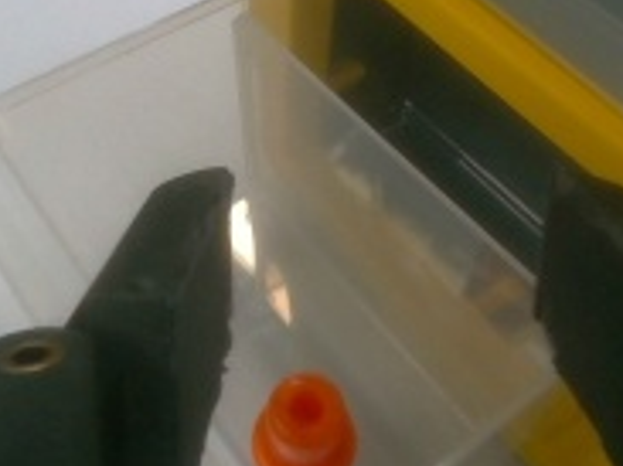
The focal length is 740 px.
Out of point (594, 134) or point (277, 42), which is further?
point (277, 42)

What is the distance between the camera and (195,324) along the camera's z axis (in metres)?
0.08

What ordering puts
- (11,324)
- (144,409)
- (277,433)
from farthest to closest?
(11,324) > (277,433) > (144,409)

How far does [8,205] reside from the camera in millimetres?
147

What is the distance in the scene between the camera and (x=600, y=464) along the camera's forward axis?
0.658 ft

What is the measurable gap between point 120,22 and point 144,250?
0.27 m

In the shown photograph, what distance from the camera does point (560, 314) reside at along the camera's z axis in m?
0.10

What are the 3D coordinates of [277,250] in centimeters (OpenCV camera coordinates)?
(-1.2, 0.5, 25.3)

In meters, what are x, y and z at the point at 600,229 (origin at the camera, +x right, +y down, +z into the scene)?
(0.035, -0.001, 0.089)

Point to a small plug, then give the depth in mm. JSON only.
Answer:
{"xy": [304, 437], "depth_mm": 176}

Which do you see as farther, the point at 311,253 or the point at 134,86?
the point at 311,253

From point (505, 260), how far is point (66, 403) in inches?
3.76

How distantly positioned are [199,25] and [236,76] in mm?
23

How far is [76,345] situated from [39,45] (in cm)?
28.0

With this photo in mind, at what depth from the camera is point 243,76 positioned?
0.652 feet

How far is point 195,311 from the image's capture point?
83 mm

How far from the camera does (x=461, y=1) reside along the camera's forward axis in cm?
16.4

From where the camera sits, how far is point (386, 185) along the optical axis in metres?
0.17
